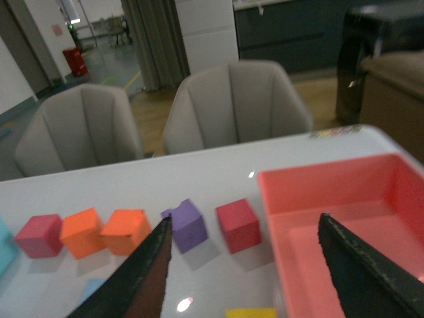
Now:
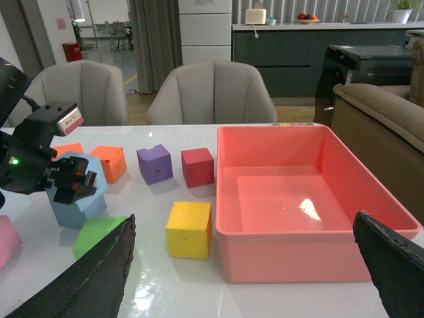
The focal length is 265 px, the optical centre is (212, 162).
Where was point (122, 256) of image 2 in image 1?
on the gripper
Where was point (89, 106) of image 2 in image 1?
[98, 136]
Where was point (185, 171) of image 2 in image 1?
[225, 238]
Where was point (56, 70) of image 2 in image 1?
[56, 101]
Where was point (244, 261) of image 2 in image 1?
out of view
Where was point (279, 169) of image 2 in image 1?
[338, 210]
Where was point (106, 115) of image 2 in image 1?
[118, 144]
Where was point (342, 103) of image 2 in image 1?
[374, 82]
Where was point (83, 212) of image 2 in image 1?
out of view
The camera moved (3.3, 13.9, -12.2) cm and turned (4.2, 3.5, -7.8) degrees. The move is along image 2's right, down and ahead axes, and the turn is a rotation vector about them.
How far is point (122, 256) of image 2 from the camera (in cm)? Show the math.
In image 1: it moves with the camera, so can't triangulate
Estimated depth ≈ 8.7 cm
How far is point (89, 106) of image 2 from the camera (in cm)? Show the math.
In image 1: (98, 136)
Lens distortion: small
Corrected for the turn = (98, 136) rotated by (-4.2, -3.5, 7.8) degrees = (83, 138)
Disparity in y = 138 − 106 = 32 px
Pixels from centre = 138 − 162 = -24 px
Depth = (focal length × move down − pixels from centre × move ahead) / disparity = (265 × 13.9 − (-24) × (-12.2)) / 32 = (3683.5 − 292.8) / 32 = 3390.7 / 32 = 106.0 cm
